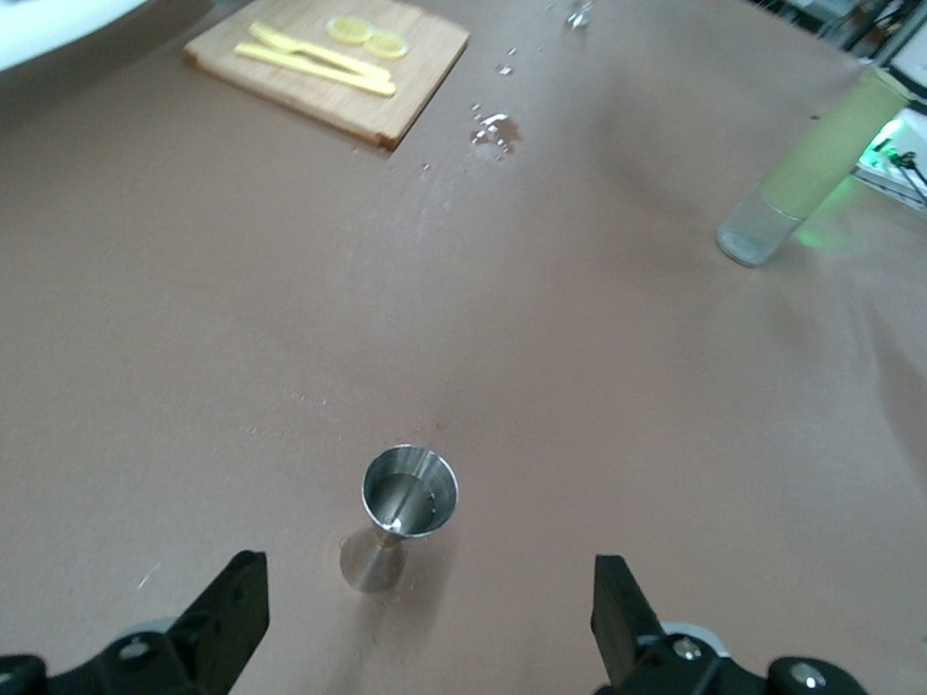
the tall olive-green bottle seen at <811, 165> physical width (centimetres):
6.4
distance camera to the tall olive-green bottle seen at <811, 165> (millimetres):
596
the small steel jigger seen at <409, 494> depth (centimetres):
28.6
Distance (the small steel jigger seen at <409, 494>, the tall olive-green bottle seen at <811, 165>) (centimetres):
57.4
